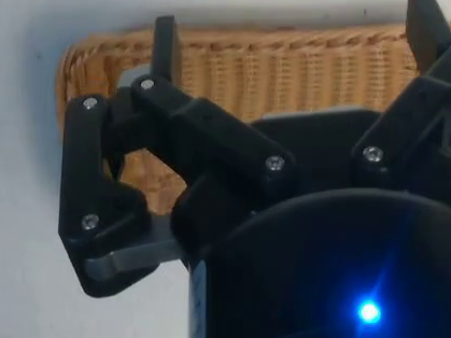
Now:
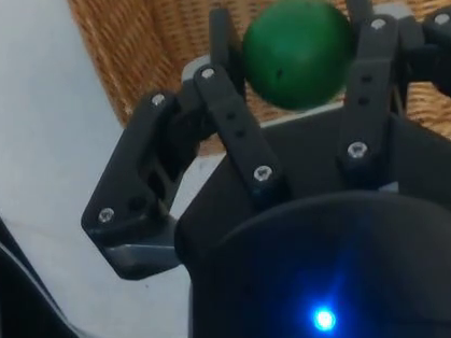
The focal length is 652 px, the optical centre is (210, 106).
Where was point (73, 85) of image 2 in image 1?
[8, 174]
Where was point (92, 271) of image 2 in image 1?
out of view
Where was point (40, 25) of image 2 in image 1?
out of view
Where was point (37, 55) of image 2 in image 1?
out of view
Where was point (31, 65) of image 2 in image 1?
out of view
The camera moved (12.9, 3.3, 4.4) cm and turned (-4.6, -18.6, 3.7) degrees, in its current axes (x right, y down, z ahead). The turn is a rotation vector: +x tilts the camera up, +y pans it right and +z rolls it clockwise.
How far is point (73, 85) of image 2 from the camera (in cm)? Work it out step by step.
Match in image 1: (8, 174)
Lens distortion: small
Corrected for the turn = (8, 174) rotated by (4.6, 18.6, -3.7) degrees = (229, 125)
Disparity in x = 229 - 73 = 156 px
Pixels from centre = 229 - 210 = 19 px
Depth = (focal length * move right - pixels from centre * move ahead) / disparity = (652 * 12.9 - 19 * 4.4) / 156 = (8410.8 - 83.6) / 156 = 8327.2 / 156 = 53.4 cm
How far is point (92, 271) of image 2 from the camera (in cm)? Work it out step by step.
Match in image 1: out of view, so can't triangulate
Estimated depth: about 71.2 cm
